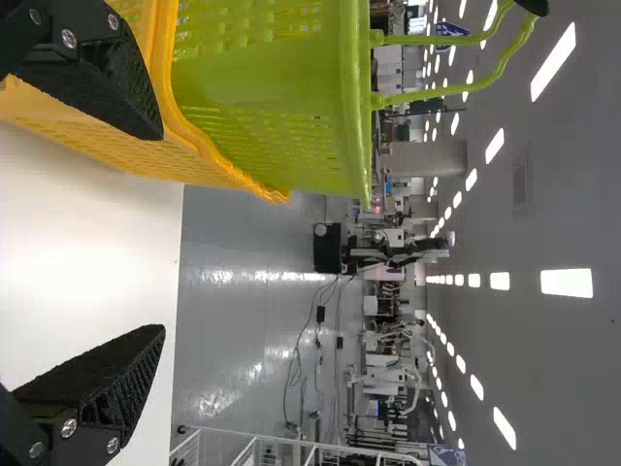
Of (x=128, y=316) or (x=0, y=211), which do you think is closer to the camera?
(x=0, y=211)

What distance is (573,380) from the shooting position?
3762 mm

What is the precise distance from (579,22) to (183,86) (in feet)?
15.384

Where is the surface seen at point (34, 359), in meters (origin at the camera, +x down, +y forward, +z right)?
(0.116, 0.339, -0.251)

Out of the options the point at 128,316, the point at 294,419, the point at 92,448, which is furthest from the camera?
the point at 294,419

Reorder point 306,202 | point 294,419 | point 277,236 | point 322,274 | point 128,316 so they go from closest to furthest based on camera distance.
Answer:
point 128,316 → point 277,236 → point 294,419 → point 306,202 → point 322,274

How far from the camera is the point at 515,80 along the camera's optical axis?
5.241m

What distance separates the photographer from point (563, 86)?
3.938 meters

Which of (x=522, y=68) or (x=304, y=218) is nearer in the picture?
(x=304, y=218)

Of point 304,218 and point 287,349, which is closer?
point 287,349

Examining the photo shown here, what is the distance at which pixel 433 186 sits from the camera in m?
7.892

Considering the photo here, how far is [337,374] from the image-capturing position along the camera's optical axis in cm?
598.5

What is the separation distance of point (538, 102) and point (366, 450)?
4.564 metres

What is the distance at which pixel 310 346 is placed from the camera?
4298 millimetres

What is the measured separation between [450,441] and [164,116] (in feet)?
31.329

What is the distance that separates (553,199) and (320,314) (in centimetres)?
295.3

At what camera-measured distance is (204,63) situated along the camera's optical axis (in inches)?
8.76

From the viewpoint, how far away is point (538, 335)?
14.974 feet

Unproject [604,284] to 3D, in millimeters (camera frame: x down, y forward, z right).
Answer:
(462, 3223, 2470)

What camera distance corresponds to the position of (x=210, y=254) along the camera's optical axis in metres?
2.105

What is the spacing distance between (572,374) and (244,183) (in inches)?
179.81

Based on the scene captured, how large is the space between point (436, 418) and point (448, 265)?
11.214ft

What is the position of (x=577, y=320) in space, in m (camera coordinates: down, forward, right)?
(0.874, 3.664, 2.545)
